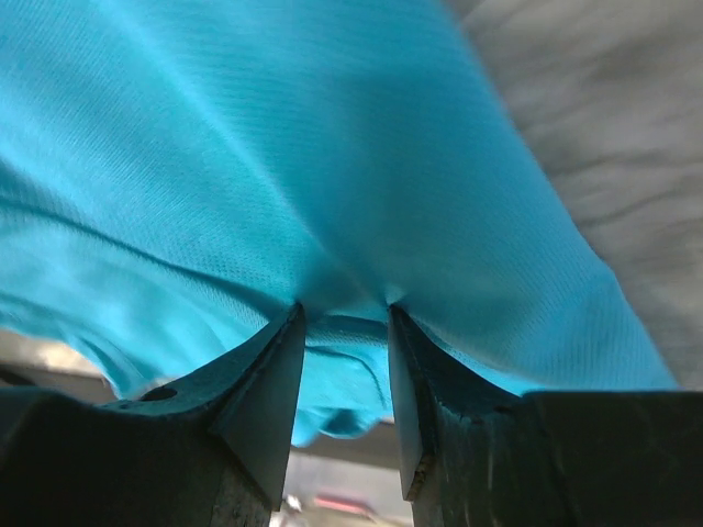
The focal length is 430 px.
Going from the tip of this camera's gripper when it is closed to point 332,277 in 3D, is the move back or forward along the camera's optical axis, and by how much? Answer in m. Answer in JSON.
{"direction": "back", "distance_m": 0.020}

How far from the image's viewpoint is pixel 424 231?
4.27 inches

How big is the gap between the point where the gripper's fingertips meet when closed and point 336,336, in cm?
0.8

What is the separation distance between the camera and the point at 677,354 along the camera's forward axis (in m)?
0.138

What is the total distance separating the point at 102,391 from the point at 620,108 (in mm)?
388

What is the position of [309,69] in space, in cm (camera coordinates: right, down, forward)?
(-1.0, -3.7, 8.2)

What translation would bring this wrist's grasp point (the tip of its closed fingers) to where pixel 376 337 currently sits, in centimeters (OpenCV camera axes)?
(1.1, 0.8, 0.0)

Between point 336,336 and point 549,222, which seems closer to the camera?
point 549,222

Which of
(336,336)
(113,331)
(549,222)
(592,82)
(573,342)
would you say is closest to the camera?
(592,82)

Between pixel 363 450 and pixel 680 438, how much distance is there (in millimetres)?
315

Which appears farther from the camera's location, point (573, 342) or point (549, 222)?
point (573, 342)

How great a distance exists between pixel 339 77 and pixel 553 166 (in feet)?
0.156

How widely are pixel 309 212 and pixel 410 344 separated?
0.042 meters

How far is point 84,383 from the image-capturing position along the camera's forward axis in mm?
337

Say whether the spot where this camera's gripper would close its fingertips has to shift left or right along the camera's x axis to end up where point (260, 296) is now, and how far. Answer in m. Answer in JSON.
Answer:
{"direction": "left", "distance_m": 0.028}

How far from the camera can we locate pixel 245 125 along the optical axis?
0.095 meters

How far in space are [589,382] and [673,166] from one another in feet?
0.250

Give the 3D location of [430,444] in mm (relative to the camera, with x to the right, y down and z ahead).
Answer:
(10, 26, 61)

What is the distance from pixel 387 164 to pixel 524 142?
29 millimetres

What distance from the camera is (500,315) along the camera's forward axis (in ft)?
0.405

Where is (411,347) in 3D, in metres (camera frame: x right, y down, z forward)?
(0.012, 0.020, 0.102)

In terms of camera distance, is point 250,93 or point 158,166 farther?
point 158,166

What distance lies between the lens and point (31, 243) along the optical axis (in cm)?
14.5

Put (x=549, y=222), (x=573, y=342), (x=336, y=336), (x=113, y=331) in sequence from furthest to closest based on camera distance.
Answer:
(x=113, y=331) > (x=336, y=336) > (x=573, y=342) > (x=549, y=222)

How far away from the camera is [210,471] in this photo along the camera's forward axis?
0.203 feet

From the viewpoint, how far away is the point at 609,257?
0.109 m

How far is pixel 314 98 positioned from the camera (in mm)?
87
